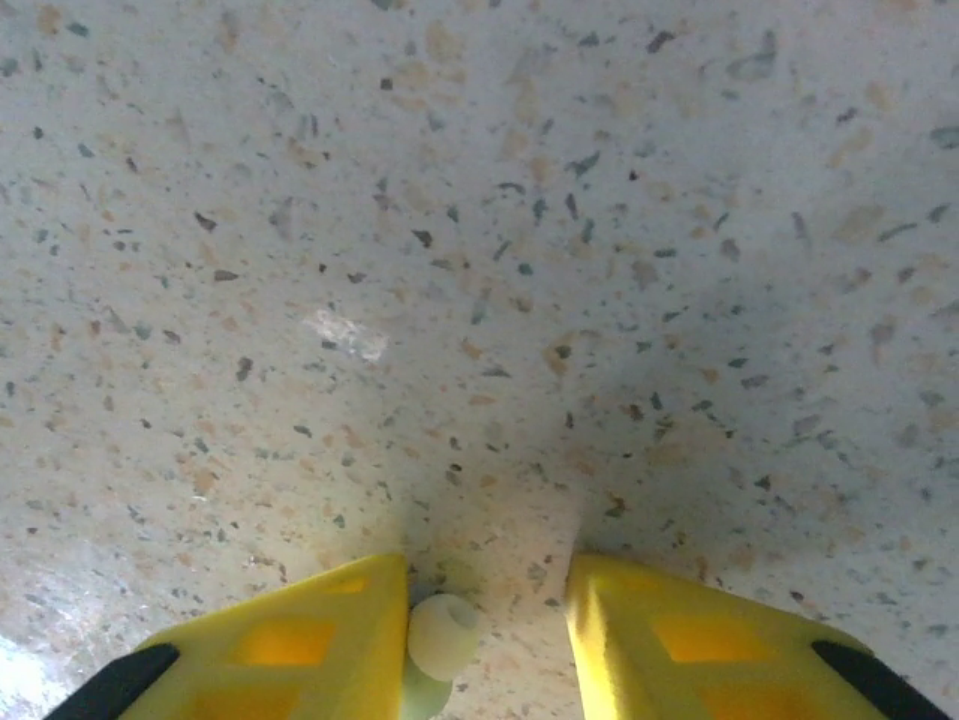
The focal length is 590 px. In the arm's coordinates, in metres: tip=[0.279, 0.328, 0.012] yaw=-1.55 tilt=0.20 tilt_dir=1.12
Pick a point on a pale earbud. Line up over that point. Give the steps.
Pale earbud: at (438, 632)
Spot straight below the gripper: (492, 575)
Error right in the image ≈ -0.007 m
Error up in the image ≈ -0.004 m
Image right, in the arm's axes = (cos(yaw), sin(yaw)) = (cos(-1.55), sin(-1.55)) = (0.021, -1.000)
Image up, in the arm's axes = (-sin(yaw), cos(yaw)) = (1.000, 0.021)
Move = error right × image right + error up × image up = -0.007 × (0.021, -1.000) + (-0.004) × (1.000, 0.021) = (-0.004, 0.007) m
Goal = tip + move = (0.279, 0.328) + (-0.004, 0.007) = (0.275, 0.335) m
Distance to move = √((-0.004)² + 0.007²) = 0.008 m
Lined up already (within 0.02 m)? 0.008 < 0.02, so yes
